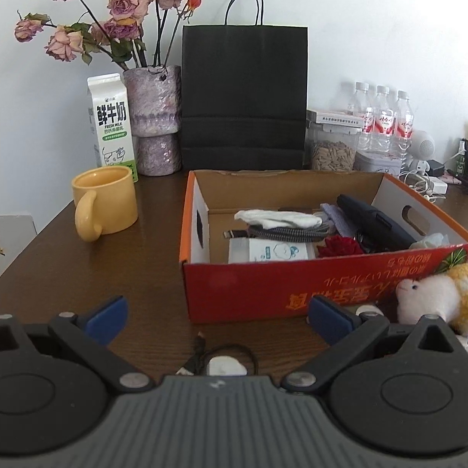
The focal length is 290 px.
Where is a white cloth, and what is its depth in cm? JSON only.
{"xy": [269, 219], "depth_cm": 28.7}
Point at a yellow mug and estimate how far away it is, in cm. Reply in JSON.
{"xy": [105, 192], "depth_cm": 36.3}
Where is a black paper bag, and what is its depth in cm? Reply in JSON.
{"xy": [244, 77], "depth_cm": 50.7}
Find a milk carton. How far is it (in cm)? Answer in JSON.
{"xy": [109, 111], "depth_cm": 48.9}
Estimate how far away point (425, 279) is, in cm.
22.2
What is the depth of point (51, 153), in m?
0.700
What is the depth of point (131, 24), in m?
0.384
